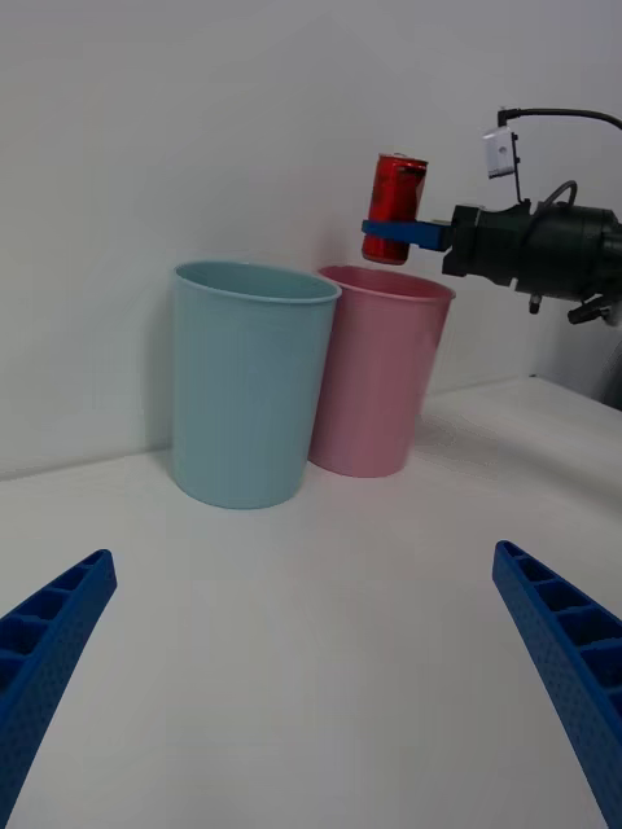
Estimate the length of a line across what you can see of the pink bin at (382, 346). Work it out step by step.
Actual size: about 24.6 cm
Endpoints: (376, 476), (388, 271)
Apparent size = sqrt((388 - 376)^2 + (476 - 271)^2) = 205 px
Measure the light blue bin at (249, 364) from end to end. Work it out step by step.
Actual size: about 25.3 cm
Endpoints: (227, 507), (260, 267)
Apparent size = sqrt((260 - 227)^2 + (507 - 267)^2) = 242 px
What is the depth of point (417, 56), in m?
0.598
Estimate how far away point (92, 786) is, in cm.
25.3
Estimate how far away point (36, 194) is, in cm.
42.8
